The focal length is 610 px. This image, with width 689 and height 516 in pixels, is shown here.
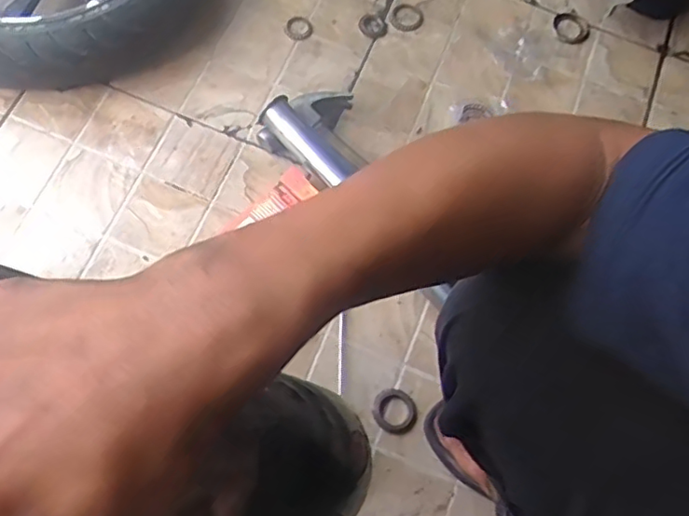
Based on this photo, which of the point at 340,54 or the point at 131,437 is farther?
the point at 340,54

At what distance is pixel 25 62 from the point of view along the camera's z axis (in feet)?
2.445

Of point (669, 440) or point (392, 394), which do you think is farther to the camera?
point (392, 394)

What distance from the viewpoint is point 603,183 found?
0.964ft

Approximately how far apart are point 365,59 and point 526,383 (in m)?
0.639

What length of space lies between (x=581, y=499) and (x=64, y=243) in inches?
24.98

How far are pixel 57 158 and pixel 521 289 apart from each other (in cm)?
68.3

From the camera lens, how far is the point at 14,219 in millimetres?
742

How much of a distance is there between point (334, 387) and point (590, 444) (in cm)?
40.0

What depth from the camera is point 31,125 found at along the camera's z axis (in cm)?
79.7

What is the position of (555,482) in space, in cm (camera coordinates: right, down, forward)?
(12.4, 13.3, 36.9)

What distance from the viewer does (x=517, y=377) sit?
1.133 feet

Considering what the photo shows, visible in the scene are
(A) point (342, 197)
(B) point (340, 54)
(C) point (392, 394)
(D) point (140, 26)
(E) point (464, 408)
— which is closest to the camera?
(A) point (342, 197)

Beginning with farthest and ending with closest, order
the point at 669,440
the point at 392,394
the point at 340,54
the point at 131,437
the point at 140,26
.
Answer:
the point at 340,54
the point at 140,26
the point at 392,394
the point at 669,440
the point at 131,437

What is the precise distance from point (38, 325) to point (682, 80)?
3.307 ft

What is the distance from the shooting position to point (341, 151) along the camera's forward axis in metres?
0.805

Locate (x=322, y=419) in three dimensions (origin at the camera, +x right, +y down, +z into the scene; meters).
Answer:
(-0.021, 0.145, 0.540)

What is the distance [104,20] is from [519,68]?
1.876 feet

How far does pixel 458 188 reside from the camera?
0.871 feet

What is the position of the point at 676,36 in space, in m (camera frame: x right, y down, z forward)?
(0.478, -0.321, 0.927)

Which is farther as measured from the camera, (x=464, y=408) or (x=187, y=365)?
(x=464, y=408)

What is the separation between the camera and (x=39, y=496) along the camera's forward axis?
0.546 feet

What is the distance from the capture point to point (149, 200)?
30.43 inches
